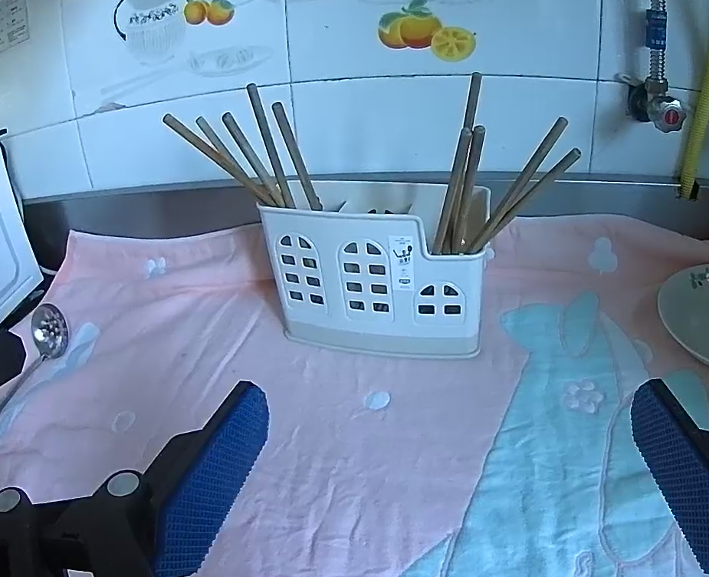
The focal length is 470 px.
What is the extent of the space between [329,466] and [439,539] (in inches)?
3.97

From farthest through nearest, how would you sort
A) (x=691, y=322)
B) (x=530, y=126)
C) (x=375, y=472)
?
(x=530, y=126)
(x=691, y=322)
(x=375, y=472)

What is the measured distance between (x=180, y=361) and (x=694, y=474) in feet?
1.503

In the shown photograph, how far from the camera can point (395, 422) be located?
0.369 metres

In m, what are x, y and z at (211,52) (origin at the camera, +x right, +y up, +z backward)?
(-0.173, 0.259, -0.472)

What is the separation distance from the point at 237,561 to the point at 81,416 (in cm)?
22.9

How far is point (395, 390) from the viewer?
1.306 ft

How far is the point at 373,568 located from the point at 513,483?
11.7 cm

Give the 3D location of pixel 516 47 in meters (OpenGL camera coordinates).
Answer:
(0.157, 0.246, -0.413)

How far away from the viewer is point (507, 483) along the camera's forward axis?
11.91 inches

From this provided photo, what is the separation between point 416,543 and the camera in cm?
27.6

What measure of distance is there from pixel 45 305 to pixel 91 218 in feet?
0.570

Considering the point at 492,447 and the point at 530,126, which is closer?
the point at 492,447

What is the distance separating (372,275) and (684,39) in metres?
0.416

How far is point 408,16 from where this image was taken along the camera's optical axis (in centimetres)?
41.9

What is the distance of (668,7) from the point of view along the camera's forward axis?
0.345 meters

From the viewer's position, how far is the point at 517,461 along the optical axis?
31.7 centimetres

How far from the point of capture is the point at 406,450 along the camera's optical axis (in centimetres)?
34.4

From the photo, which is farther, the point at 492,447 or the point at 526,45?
the point at 526,45

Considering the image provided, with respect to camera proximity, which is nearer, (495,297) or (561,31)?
(561,31)

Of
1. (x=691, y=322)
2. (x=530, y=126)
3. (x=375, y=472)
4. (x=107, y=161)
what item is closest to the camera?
(x=375, y=472)

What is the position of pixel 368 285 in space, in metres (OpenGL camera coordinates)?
(0.012, 0.003, -0.401)

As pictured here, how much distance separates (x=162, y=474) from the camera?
82 mm
